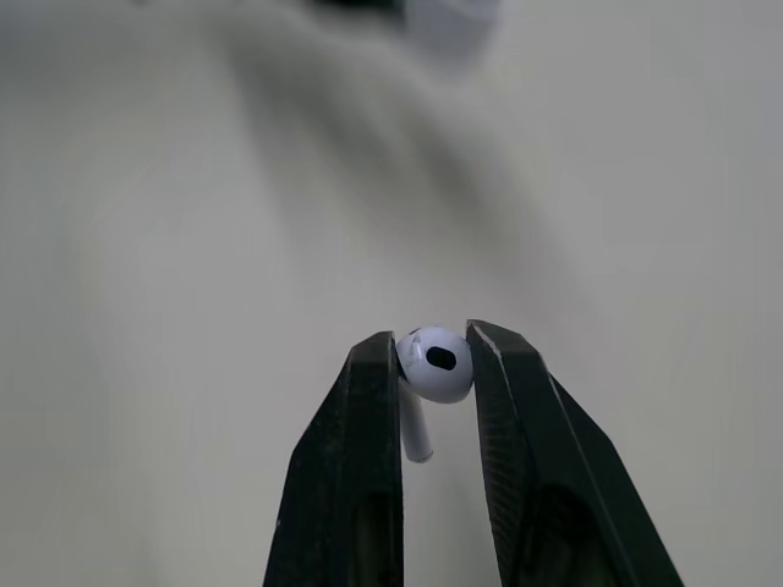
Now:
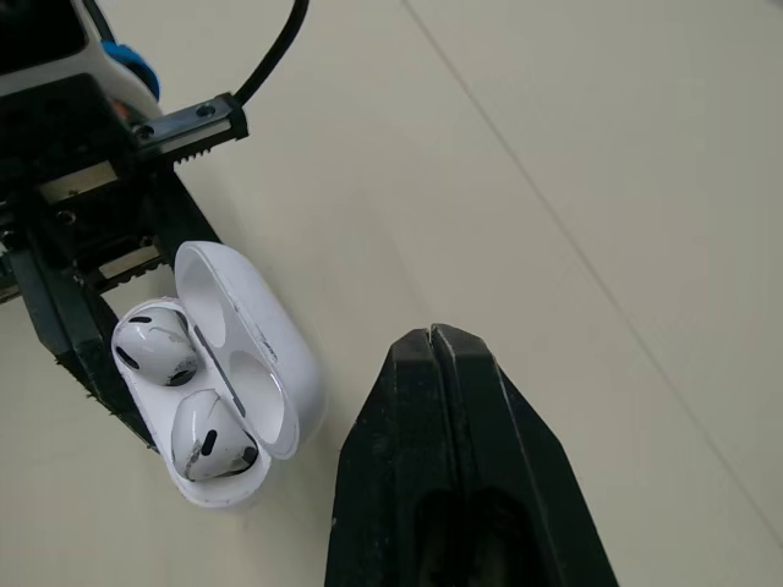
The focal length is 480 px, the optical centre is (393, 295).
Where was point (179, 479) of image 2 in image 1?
moved
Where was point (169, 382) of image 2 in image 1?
moved
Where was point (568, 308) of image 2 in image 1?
[646, 156]
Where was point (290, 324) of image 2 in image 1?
moved
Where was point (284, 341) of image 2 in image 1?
moved
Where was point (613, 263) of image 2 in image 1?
[691, 113]
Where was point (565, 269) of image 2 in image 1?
[643, 119]
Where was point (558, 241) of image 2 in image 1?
[635, 92]
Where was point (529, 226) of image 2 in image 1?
[604, 78]
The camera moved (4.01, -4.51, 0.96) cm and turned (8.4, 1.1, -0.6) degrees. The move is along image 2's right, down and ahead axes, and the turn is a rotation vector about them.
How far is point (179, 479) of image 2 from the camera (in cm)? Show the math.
Match in image 1: it moved, so can't triangulate
Estimated depth ≈ 10.1 cm
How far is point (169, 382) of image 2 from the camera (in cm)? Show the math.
Match in image 1: it moved, so can't triangulate
Estimated depth ≈ 10.6 cm
